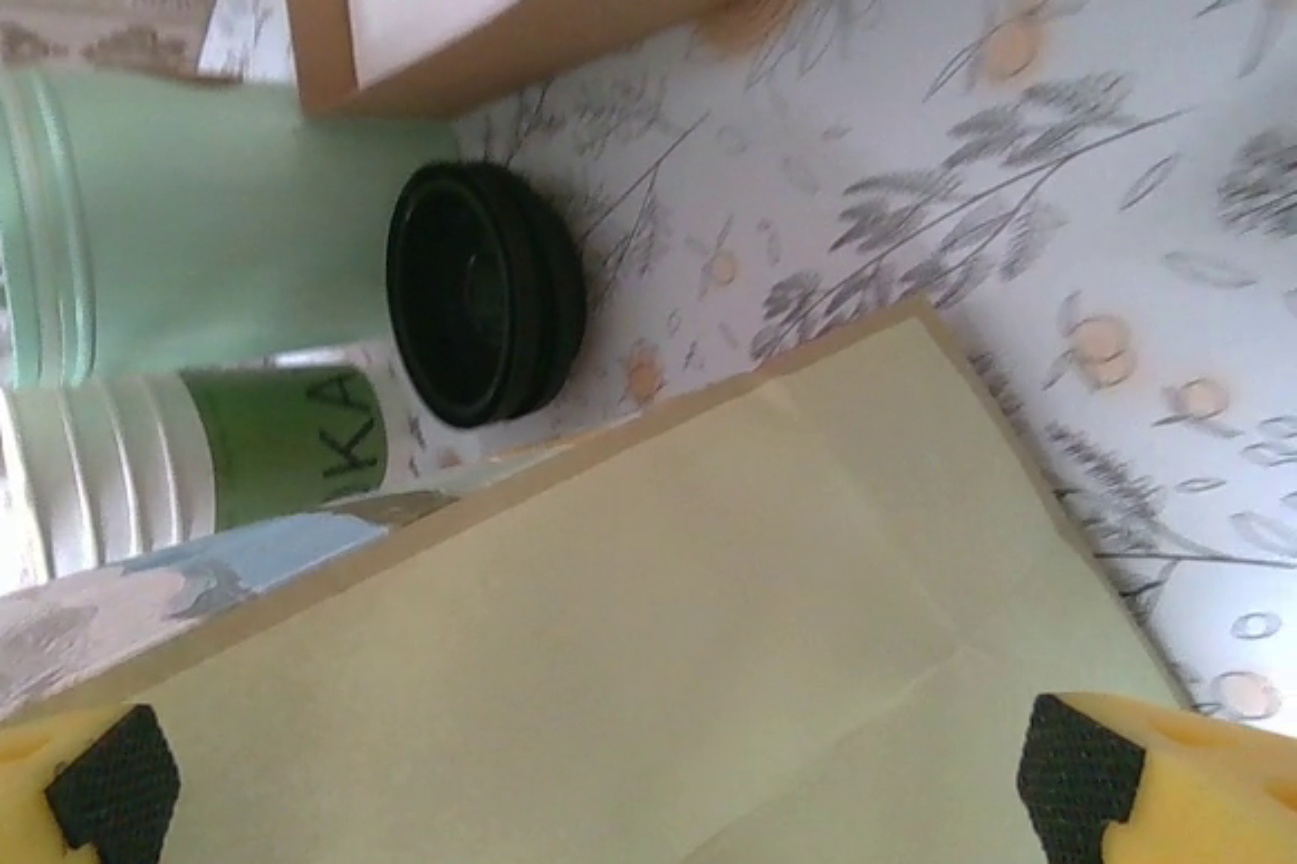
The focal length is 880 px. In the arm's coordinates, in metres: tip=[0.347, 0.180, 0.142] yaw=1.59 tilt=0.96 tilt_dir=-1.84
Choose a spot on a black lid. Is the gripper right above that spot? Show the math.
Black lid: pixel (505, 329)
Where the gripper would land: (1131, 506)
Offset right in the image ≈ -0.164 m
Offset up in the image ≈ 0.024 m
Image right, in the arm's axes = (cos(yaw), sin(yaw)) = (cos(1.59), sin(1.59)) = (-0.019, 1.000)
Image up, in the arm's axes = (-sin(yaw), cos(yaw)) = (-1.000, -0.019)
Move = offset right * image right + offset up * image up = -0.164 * (-0.019, 1.000) + 0.024 * (-1.000, -0.019) = (-0.021, -0.164) m
Goal = tip + move = (0.347, 0.180) + (-0.021, -0.164) = (0.326, 0.016) m
Length of the move = sqrt((-0.021)^2 + (-0.164)^2) = 0.165 m
Lined up (within 0.02 m)? 0.165 >= 0.02, so no
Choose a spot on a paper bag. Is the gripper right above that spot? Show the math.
Paper bag: pixel (695, 686)
Where the gripper would land: (1131, 506)
Offset right in the image ≈ -0.023 m
Offset up in the image ≈ -0.017 m
Image right, in the arm's axes = (cos(yaw), sin(yaw)) = (cos(1.59), sin(1.59)) = (-0.019, 1.000)
Image up, in the arm's axes = (-sin(yaw), cos(yaw)) = (-1.000, -0.019)
Move = offset right * image right + offset up * image up = -0.023 * (-0.019, 1.000) + (-0.017) * (-1.000, -0.019) = (0.017, -0.023) m
Goal = tip + move = (0.347, 0.180) + (0.017, -0.023) = (0.364, 0.157) m
Length of the move = sqrt(0.017^2 + (-0.023)^2) = 0.029 m
Lined up (within 0.02 m)? 0.029 >= 0.02, so no
